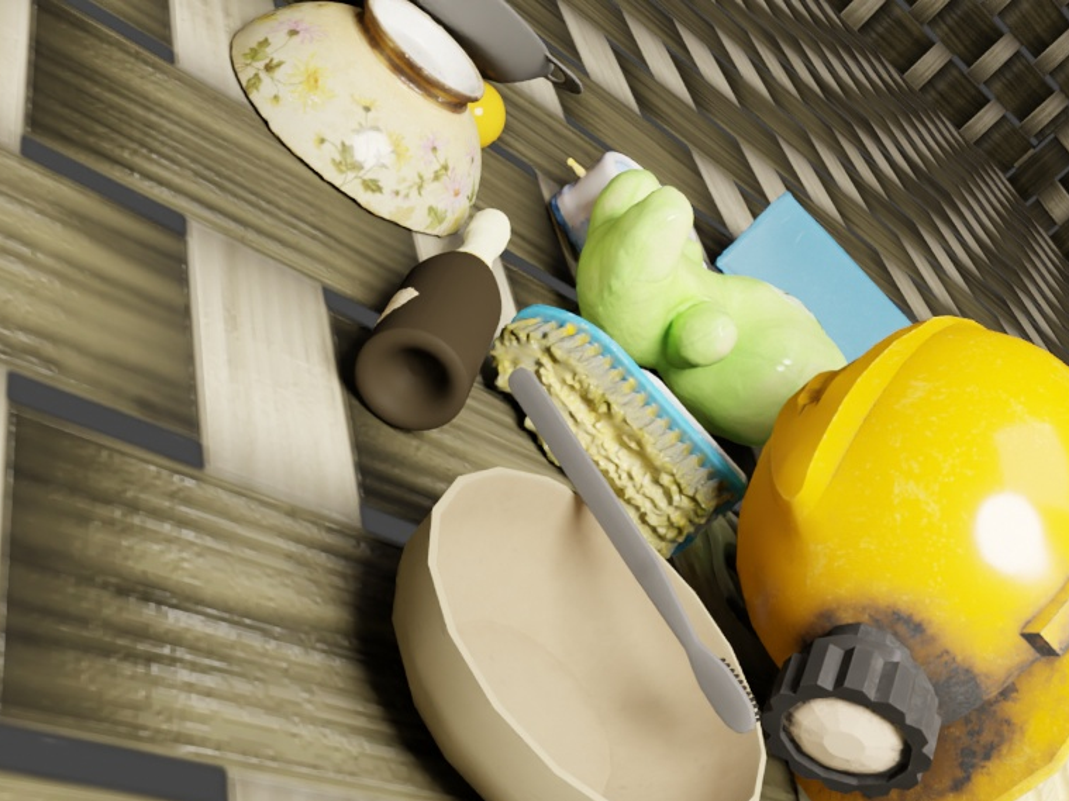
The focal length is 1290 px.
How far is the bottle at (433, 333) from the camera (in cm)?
58.7
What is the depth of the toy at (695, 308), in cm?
74.2
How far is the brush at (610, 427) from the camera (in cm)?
61.8
